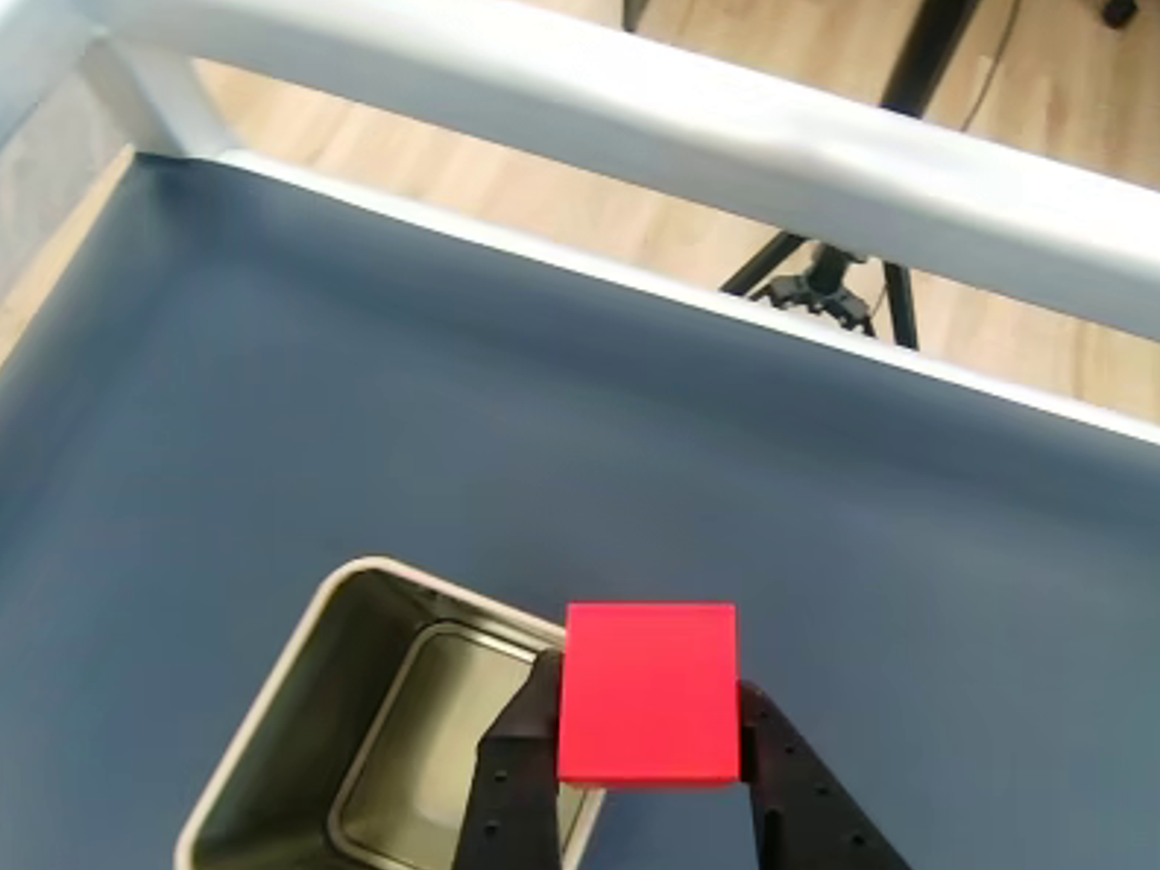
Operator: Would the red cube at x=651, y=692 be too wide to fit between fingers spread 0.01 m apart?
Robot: yes
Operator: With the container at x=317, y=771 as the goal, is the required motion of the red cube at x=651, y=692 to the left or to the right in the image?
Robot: left
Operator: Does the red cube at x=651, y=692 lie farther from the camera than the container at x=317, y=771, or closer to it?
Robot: closer
